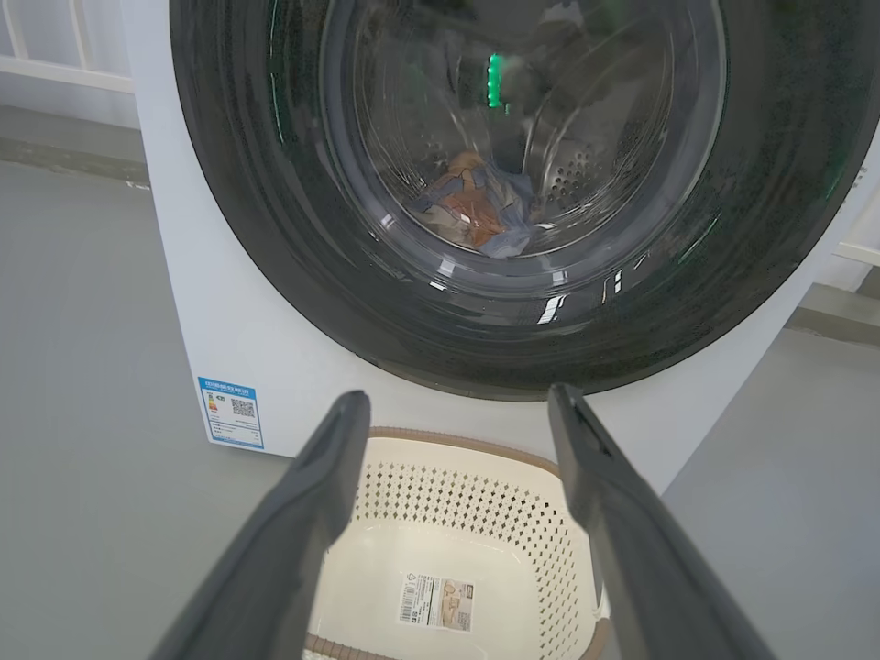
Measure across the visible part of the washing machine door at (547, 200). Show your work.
Physical span ≈ 47.0 cm
Edges: (215, 200), (842, 200)
Span in the image = 842 − 215 = 627 px
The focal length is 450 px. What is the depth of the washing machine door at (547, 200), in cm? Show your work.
Distance from the camera = focal length × physical span / span in the image = 450 × 47.0 / 627 = 33.7 cm
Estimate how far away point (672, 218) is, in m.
0.363
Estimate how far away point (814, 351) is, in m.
1.161
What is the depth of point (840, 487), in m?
0.746
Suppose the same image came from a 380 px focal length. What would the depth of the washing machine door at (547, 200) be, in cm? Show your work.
Distance from the camera = focal length × physical span / span in the image = 380 × 47.0 / 627 = 28.5 cm
